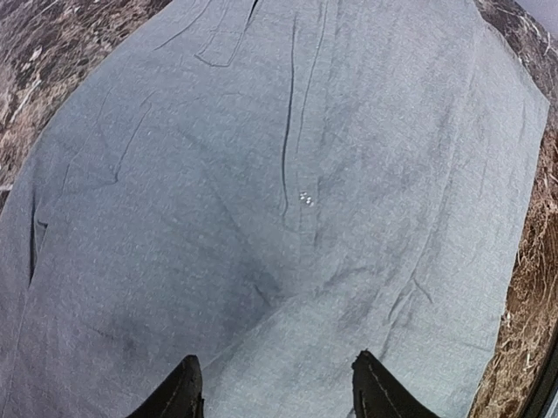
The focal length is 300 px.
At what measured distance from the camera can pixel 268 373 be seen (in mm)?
154

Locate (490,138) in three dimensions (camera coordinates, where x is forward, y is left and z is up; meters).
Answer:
(0.200, -0.184, 0.061)

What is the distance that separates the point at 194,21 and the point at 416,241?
22.2cm

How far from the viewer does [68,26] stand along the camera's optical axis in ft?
0.619

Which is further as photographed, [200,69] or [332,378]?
[200,69]

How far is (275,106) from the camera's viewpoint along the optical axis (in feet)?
0.594

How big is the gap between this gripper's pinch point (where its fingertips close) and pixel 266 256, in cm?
7.8

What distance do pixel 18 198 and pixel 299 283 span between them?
0.199m

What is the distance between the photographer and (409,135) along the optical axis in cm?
19.0

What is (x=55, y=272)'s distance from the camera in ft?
0.493

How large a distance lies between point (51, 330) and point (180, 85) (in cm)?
18.0

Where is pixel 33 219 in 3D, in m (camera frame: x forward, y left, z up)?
(0.154, 0.157, -0.006)

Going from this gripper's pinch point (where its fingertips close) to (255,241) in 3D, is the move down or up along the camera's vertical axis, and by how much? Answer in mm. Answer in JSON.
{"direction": "up", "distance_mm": 36}

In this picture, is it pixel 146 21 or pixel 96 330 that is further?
pixel 146 21

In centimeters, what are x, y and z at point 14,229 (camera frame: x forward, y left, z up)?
(15.2, 17.6, -1.3)

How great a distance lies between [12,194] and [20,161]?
26mm

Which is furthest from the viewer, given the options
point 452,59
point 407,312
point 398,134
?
point 452,59

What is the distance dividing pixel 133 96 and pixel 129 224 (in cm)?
8.6

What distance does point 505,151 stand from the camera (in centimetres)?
19.9

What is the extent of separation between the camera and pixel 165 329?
0.498ft

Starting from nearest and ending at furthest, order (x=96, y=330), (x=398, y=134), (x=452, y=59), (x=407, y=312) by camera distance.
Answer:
(x=96, y=330) < (x=407, y=312) < (x=398, y=134) < (x=452, y=59)

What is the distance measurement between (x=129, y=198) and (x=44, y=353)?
121 millimetres

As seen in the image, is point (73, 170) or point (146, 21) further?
point (146, 21)

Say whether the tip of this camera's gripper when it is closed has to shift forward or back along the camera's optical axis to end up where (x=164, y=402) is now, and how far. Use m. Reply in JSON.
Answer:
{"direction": "back", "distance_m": 0.031}

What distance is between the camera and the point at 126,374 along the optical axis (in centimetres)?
14.4

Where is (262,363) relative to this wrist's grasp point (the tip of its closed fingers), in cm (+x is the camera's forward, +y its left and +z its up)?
(6.2, 0.7, -3.3)

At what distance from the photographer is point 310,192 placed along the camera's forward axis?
0.571 feet
